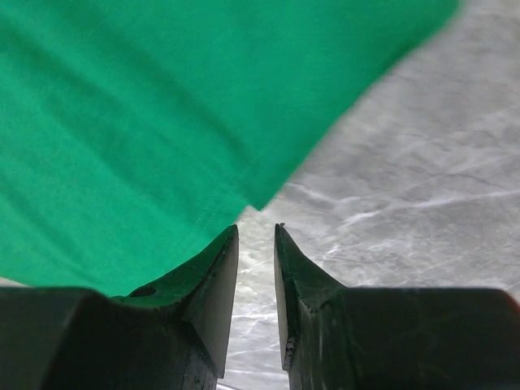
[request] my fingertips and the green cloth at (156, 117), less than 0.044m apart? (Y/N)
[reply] N
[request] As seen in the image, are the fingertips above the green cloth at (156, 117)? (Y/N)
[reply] N
